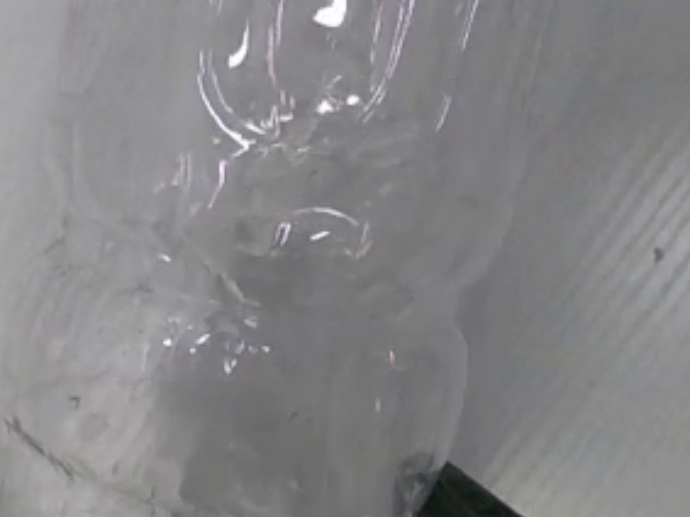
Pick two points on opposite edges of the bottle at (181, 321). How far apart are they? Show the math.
Actual size ≈ 9.3 cm
Edges: (29, 295), (463, 371)
Size in the image = sqrt((463 - 29)^2 + (371 - 295)^2) = 441 px
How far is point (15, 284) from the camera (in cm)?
21.4
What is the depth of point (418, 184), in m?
0.19
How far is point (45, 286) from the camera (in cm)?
20.2
